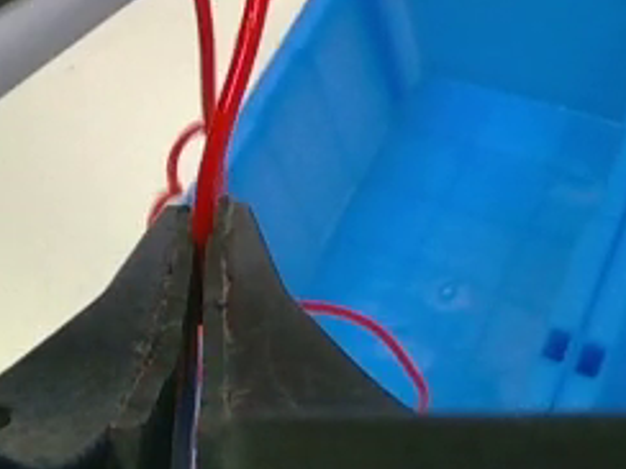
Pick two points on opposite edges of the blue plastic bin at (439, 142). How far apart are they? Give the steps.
Actual span ~ 14.6 cm
Edge pixels: (270, 69), (625, 204)
Span in pixels = sqrt((625 - 270)**2 + (204 - 69)**2) = 380 px
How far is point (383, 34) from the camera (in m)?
0.481
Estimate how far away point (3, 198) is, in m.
0.557
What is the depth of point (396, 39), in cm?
49.6
